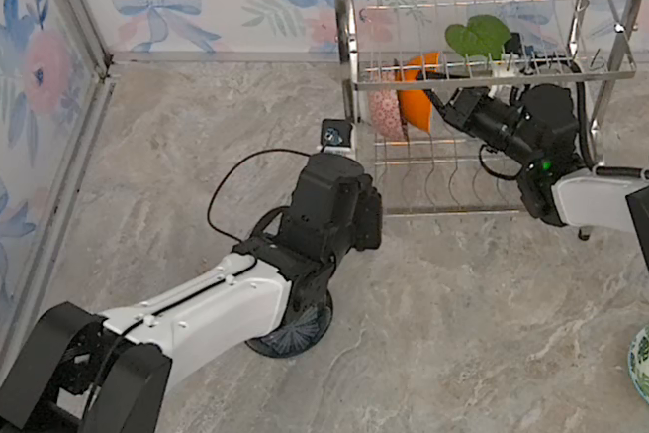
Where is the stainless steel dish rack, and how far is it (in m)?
(422, 16), 1.208 m
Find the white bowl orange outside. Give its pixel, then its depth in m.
(416, 105), 0.996 m
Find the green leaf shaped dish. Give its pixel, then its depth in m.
(485, 34), 0.875 m
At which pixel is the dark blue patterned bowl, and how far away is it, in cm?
(303, 327), 91.1 cm
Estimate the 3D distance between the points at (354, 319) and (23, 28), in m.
0.628
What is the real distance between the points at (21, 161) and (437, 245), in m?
0.605
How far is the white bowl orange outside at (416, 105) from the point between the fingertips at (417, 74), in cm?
4.1
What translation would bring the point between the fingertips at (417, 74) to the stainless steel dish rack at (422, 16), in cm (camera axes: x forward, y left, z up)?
21.1, -1.0, 11.2
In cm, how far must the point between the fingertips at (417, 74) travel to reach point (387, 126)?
8.2
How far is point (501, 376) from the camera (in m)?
0.898
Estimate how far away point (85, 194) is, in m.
1.072
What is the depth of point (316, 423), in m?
0.859
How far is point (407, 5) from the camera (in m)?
1.197
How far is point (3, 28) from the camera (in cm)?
100.3
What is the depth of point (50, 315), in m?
0.481
